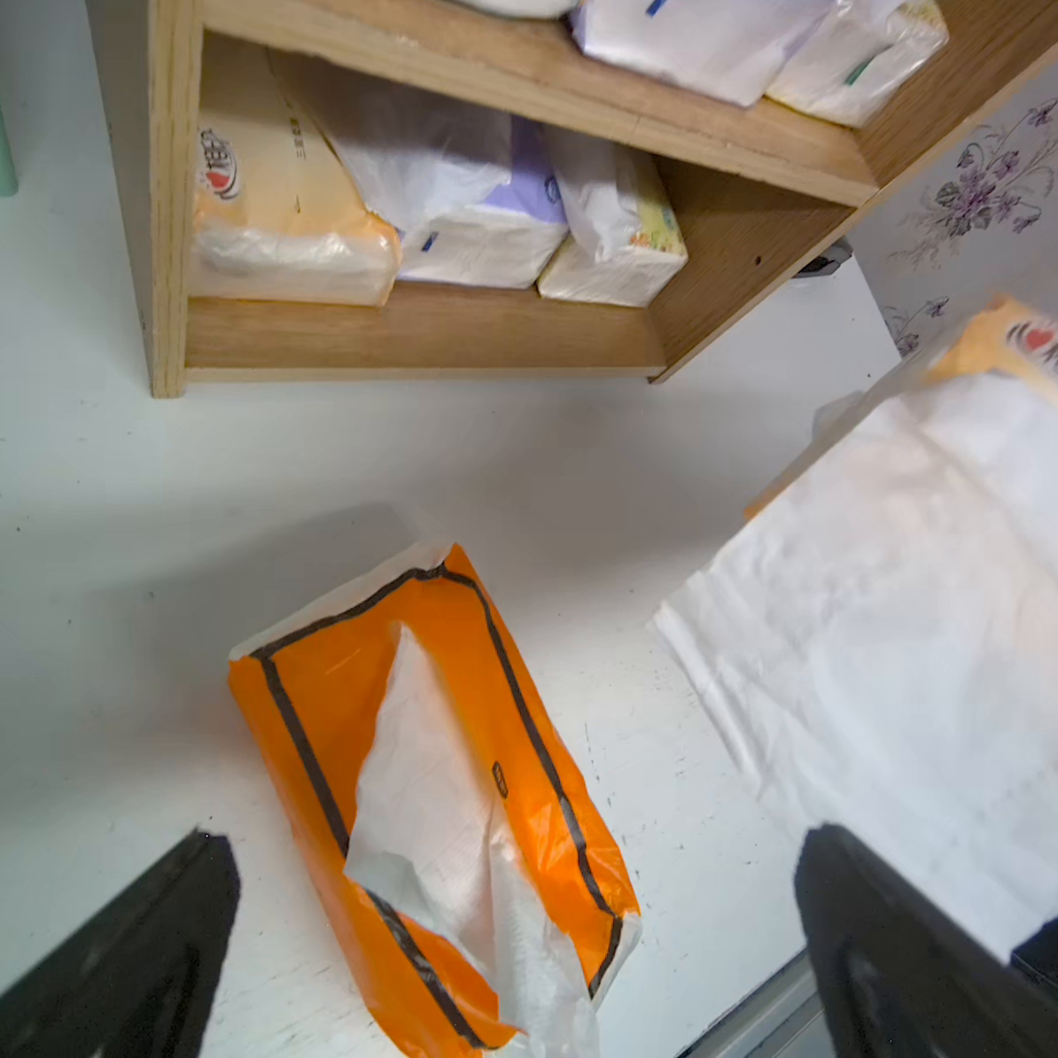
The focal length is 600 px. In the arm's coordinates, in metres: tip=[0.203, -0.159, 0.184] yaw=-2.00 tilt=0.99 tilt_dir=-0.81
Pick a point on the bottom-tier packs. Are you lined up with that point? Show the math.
Bottom-tier packs: pixel (435, 213)
Going straight down, the gripper lands at: (366, 836)
Gap right in the image ≈ 0.011 m
Gap up in the image ≈ 0.243 m
Image right, in the arm's axes = (cos(yaw), sin(yaw)) = (cos(-2.00), sin(-2.00)) = (-0.416, -0.909)
Image up, in the arm's axes = (-sin(yaw), cos(yaw)) = (0.909, -0.416)
Move = gap right × image right + gap up × image up = 0.011 × (-0.416, -0.909) + 0.243 × (0.909, -0.416) = (0.216, -0.111) m
New position = tip + move = (0.203, -0.159) + (0.216, -0.111) = (0.419, -0.270) m
Length of the move = √(0.216² + (-0.111)²) = 0.243 m
Lined up (within 0.02 m)? 0.243 ≥ 0.02, so no
